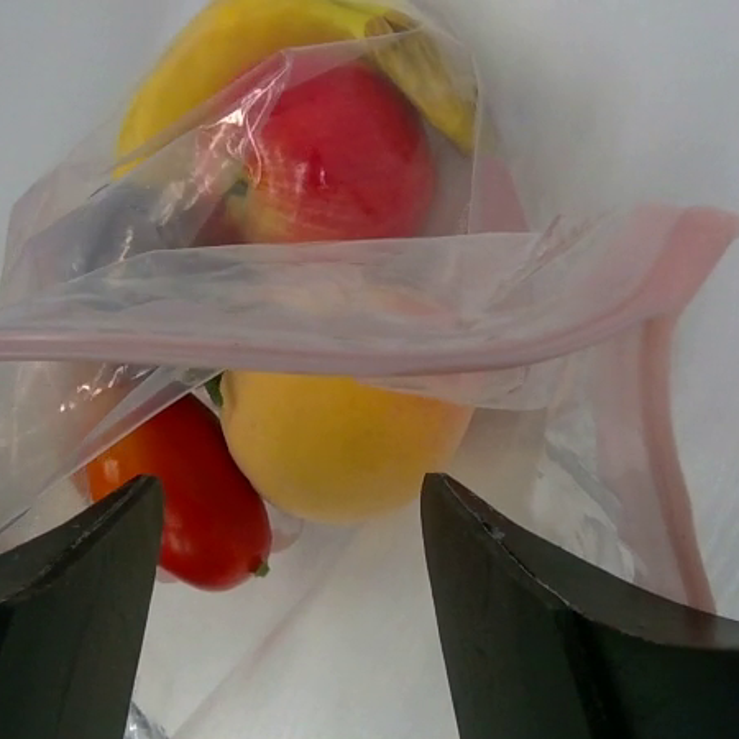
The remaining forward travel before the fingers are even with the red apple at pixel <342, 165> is 4 in.
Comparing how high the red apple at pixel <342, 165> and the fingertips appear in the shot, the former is higher.
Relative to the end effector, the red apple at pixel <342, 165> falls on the right.
